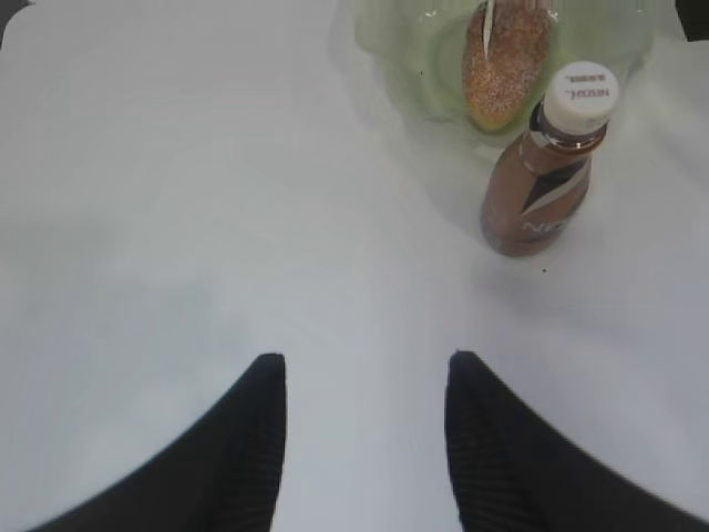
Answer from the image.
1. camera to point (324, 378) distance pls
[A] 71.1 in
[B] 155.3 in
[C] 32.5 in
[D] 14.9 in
[D] 14.9 in
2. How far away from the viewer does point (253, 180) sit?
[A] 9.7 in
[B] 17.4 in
[B] 17.4 in
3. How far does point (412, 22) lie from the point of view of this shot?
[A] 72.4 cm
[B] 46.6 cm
[B] 46.6 cm
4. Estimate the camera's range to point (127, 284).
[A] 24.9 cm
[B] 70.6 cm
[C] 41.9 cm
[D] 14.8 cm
[C] 41.9 cm
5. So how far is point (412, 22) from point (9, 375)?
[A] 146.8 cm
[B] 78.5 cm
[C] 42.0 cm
[C] 42.0 cm
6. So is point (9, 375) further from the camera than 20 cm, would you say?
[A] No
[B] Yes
[B] Yes
